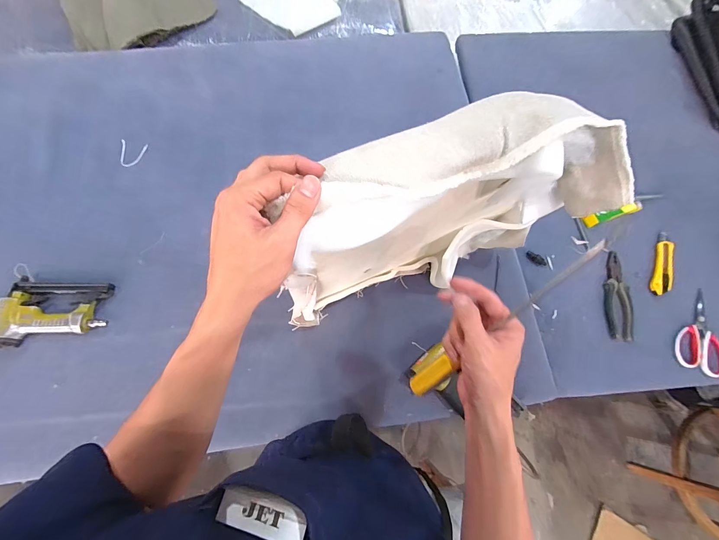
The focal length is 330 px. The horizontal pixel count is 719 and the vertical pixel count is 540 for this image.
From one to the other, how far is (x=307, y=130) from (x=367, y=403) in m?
0.686

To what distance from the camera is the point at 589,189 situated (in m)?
0.411

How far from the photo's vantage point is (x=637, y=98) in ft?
3.292

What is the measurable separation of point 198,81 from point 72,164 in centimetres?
37.1

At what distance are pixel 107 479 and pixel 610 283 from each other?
35.61 inches

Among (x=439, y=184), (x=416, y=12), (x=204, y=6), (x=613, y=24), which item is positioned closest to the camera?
(x=439, y=184)

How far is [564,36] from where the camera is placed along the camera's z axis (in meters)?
1.037

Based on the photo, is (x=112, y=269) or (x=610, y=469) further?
(x=610, y=469)

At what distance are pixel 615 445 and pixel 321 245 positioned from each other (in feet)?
5.447

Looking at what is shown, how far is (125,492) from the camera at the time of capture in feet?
0.862

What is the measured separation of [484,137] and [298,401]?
1.794 feet

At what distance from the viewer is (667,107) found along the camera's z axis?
0.985 metres

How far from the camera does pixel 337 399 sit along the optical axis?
62.4cm

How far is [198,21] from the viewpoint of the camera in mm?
1110

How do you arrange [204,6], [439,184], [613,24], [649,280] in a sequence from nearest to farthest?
[439,184], [649,280], [204,6], [613,24]

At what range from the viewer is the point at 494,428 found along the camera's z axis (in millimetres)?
315

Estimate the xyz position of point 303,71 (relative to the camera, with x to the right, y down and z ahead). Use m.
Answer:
(-0.157, -0.559, 0.917)

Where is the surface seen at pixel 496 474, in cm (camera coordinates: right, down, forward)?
(13.1, 19.4, 31.1)

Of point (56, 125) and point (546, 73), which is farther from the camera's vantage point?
point (546, 73)

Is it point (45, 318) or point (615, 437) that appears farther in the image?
point (615, 437)

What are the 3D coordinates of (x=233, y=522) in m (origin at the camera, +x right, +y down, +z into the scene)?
(-0.080, 0.159, 0.207)

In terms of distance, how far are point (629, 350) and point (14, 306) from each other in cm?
124.0

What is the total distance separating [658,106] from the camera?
988 mm
